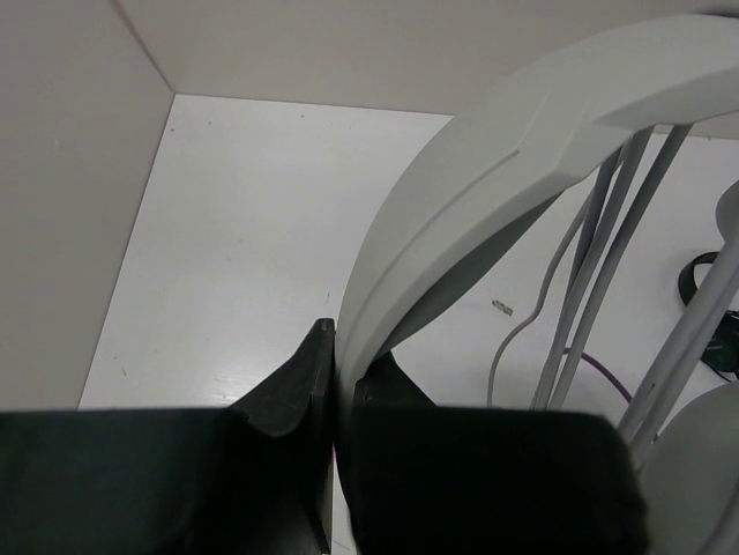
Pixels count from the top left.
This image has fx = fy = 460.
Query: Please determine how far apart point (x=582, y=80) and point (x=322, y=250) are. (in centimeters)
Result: 58.1 centimeters
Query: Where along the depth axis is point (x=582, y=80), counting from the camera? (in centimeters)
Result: 7.8 centimeters
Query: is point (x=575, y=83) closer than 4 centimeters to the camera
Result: No
